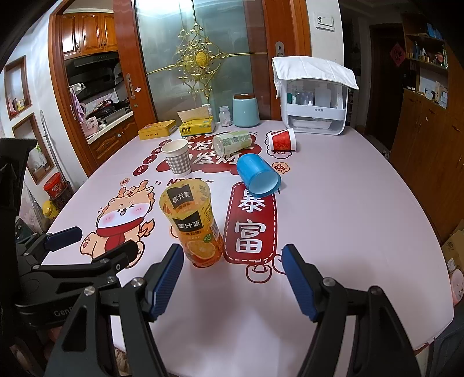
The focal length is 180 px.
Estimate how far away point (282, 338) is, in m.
0.17
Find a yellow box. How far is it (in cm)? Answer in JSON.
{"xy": [161, 128], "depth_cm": 71.5}
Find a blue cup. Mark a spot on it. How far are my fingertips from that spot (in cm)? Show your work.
Where the fingertips would meet: at (234, 248), depth ≈ 12.9 cm
Blue cup: at (260, 178), depth ≈ 34.5 cm
Forward = object depth - fingertip depth = 34.5 - 12.9 = 21.6 cm
Right of the fingertips ≈ 5.3 cm
Down from the fingertips ≈ -7.8 cm
Total distance = √(forward² + right² + down²) = √(21.6² + 5.3² + (-7.8)²) = 23.6 cm
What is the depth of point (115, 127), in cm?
140.4
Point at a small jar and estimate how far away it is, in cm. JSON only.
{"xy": [224, 115], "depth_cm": 69.8}
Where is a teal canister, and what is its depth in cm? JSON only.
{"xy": [245, 114], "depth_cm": 65.3}
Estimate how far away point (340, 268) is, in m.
0.23
